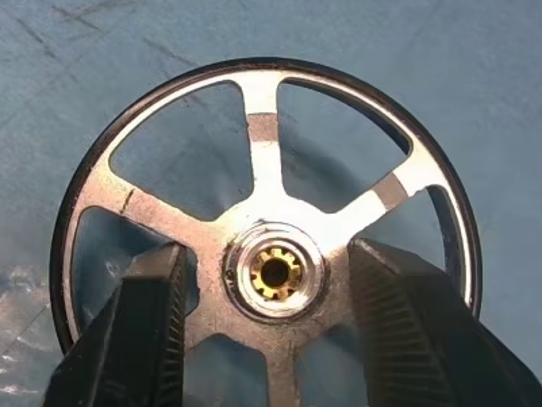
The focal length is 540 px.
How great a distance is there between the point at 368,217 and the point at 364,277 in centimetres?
1.6

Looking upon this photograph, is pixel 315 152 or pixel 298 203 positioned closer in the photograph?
pixel 298 203

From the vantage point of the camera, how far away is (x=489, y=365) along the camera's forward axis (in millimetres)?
68

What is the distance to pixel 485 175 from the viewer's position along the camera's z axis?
17.5 centimetres

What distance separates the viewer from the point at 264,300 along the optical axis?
0.10 meters

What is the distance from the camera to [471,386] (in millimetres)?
65

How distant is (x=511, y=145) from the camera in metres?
0.18

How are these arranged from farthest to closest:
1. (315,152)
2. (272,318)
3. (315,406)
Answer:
(315,152), (315,406), (272,318)

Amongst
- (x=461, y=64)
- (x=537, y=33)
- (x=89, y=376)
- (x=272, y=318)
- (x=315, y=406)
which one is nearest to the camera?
(x=89, y=376)

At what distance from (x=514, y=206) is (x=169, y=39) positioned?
11.7 centimetres

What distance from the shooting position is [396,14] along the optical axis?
7.31 inches

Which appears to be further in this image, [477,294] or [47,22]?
[47,22]

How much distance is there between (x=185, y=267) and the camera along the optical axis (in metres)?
0.09

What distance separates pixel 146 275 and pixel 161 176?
0.06m

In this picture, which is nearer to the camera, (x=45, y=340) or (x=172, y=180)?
(x=45, y=340)

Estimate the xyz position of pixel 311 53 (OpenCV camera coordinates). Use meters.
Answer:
(0.012, -0.046, 0.164)

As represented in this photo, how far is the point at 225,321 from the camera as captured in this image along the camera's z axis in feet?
0.32

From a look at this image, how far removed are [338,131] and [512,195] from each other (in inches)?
2.50

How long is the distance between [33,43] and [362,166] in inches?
3.76

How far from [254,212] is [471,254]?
0.04 m

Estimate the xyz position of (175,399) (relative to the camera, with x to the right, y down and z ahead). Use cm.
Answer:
(-1.3, 2.7, 7.2)

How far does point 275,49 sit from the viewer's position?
0.523ft

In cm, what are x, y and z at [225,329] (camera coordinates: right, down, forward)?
(-0.8, 2.3, 9.7)
